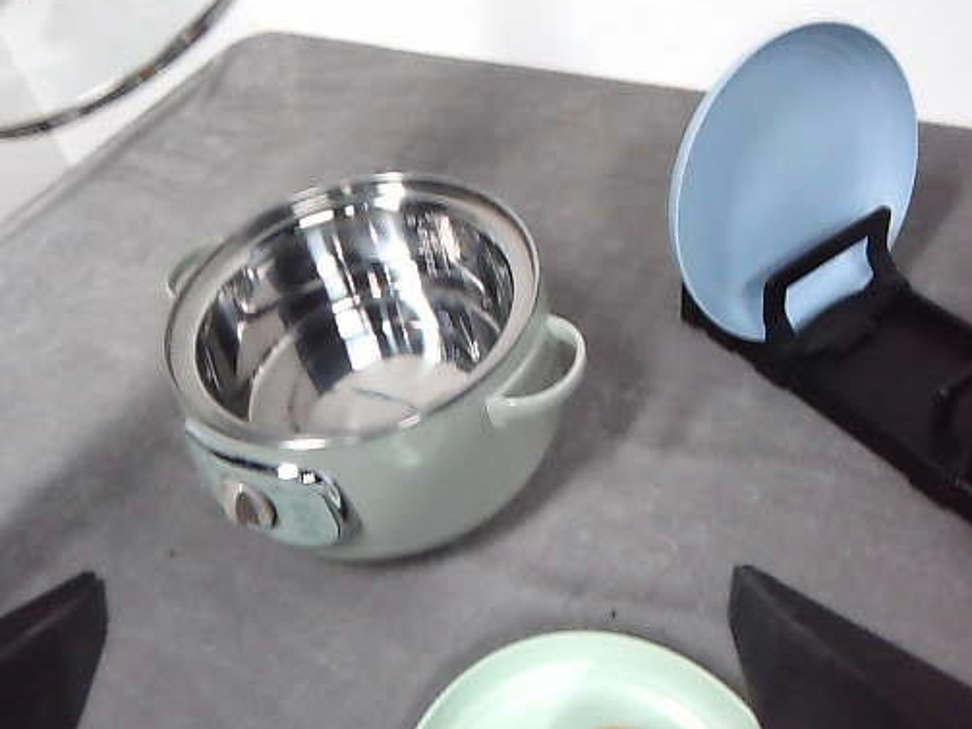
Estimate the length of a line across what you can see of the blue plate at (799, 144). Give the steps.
True span ≈ 19.2 cm
Edges: (676, 256), (907, 83)
Apparent span = √((907 - 676)² + (256 - 83)²) = 289 px
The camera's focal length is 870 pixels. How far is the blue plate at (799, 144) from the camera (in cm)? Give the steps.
Depth = focal length · true span / apparent span = 870 · 19.2 / 289 = 57.8 cm
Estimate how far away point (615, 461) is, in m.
0.578
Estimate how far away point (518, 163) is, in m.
0.819
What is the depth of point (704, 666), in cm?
47.9
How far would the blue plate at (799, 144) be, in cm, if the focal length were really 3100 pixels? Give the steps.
Depth = focal length · true span / apparent span = 3100 · 19.2 / 289 = 206.0 cm
